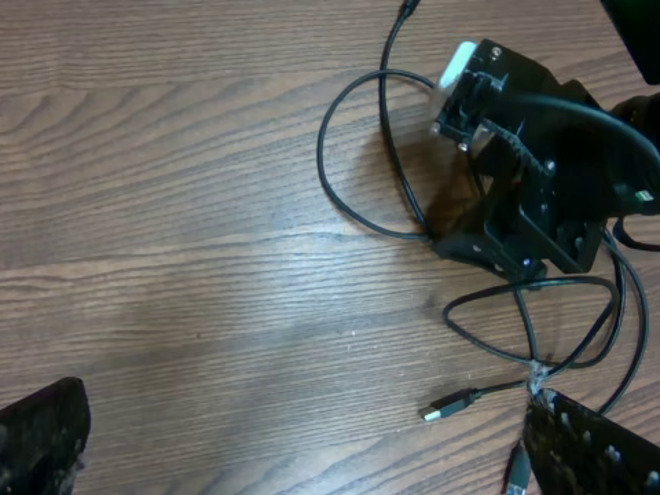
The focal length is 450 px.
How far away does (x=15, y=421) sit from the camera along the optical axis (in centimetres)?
7.1

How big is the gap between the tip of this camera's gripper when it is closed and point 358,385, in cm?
24.9

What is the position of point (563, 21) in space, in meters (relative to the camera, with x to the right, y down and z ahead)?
(0.204, -0.198, 0.395)

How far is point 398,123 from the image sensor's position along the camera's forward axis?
358mm

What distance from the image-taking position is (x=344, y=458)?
0.326m

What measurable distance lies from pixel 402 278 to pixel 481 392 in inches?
4.25

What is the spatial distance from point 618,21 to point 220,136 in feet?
0.813

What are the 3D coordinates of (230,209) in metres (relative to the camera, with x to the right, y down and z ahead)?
(-0.074, -0.028, 0.328)

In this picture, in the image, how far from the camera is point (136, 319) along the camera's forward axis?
309mm

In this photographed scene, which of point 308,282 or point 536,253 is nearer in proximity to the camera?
point 536,253

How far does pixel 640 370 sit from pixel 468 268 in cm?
17.2

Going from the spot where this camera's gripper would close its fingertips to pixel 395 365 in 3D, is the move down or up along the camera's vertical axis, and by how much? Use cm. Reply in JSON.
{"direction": "down", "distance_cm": 5.5}

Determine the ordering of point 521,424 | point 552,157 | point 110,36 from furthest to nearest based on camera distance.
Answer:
point 521,424
point 110,36
point 552,157

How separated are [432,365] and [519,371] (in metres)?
0.073

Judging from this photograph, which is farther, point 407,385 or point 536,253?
point 407,385

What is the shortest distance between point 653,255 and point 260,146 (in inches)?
13.55

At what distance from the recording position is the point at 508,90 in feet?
0.770

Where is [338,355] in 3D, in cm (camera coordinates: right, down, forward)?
(0.6, 8.0, 33.2)

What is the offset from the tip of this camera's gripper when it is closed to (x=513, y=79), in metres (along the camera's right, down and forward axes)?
(0.103, -0.125, 0.148)

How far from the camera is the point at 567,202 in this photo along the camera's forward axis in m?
0.250

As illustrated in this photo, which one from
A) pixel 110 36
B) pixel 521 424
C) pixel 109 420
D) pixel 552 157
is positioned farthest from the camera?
pixel 521 424

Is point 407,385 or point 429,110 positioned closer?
point 407,385

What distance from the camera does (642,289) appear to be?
1.251ft

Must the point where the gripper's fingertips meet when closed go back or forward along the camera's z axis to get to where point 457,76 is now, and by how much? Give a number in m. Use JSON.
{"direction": "forward", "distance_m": 0.146}

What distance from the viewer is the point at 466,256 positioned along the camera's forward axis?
1.044 feet

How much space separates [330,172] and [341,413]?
0.180m

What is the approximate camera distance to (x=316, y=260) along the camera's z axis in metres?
0.336
